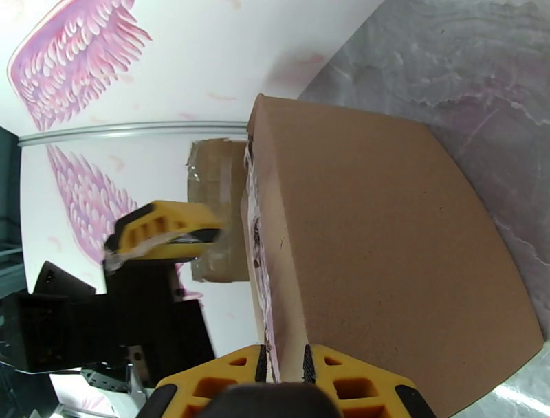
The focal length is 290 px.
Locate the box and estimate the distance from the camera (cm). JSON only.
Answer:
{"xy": [392, 240], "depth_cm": 14.2}

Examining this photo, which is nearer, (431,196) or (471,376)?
(471,376)

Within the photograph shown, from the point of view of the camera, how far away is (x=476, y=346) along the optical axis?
11.0cm

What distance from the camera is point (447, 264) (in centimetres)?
13.9

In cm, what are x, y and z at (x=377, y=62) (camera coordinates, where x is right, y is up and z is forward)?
(12.0, 19.0, 32.0)

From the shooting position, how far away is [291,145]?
6.77 inches

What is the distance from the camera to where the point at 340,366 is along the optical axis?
0.072 m

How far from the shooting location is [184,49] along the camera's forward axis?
0.414 m

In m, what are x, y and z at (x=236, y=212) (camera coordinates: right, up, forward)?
(-0.069, -0.001, 0.427)

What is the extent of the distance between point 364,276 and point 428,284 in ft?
0.122

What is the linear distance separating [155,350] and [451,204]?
21.7cm

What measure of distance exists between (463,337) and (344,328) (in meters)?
0.067

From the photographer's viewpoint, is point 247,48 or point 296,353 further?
point 247,48

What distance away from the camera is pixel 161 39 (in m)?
0.371

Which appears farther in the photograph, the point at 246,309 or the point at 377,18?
the point at 246,309

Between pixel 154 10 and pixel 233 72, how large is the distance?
239 mm

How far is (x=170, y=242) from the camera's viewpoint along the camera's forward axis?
0.476 ft

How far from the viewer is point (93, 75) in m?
0.438
